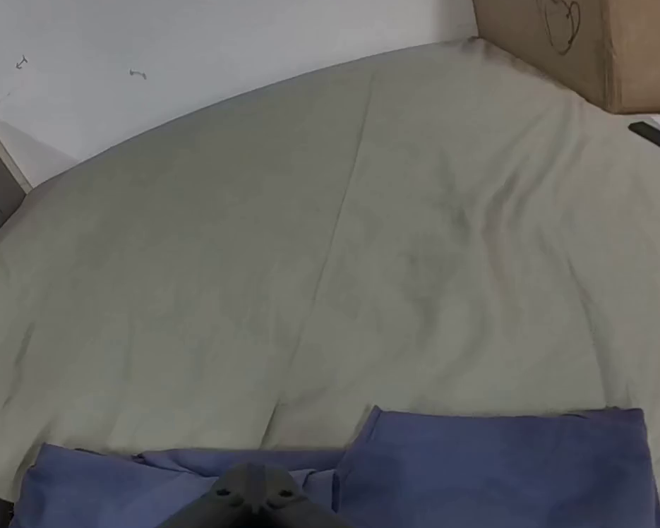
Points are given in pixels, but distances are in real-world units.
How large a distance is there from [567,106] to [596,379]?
0.456 meters

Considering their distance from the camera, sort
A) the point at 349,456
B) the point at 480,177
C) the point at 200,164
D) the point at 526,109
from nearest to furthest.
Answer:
the point at 349,456 < the point at 480,177 < the point at 526,109 < the point at 200,164

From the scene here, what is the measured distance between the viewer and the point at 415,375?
0.258 meters

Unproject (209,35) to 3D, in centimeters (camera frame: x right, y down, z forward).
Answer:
(-29.1, -61.5, 93.1)

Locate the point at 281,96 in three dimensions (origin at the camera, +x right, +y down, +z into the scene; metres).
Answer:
(-0.098, -0.381, 0.861)

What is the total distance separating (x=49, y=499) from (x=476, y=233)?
1.345 ft

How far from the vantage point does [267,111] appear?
0.798 meters

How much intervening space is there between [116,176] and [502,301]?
815mm

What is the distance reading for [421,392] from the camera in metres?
0.248

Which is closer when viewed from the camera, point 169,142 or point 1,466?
point 1,466

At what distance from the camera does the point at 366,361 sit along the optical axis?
0.906 feet

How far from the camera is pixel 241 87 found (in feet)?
3.371

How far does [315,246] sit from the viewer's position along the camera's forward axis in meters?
0.393

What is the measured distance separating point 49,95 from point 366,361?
126.2 cm

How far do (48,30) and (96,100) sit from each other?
27.2 centimetres

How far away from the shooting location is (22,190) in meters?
1.086

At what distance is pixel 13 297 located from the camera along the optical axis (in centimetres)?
51.1

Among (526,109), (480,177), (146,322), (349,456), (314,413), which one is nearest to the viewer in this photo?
(349,456)

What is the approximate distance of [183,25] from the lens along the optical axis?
90.4 cm

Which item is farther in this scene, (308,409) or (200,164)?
(200,164)

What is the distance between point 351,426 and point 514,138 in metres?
0.408

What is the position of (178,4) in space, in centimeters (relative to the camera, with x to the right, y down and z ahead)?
(-35.7, -69.3, 86.7)

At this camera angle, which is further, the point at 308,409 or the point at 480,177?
the point at 480,177
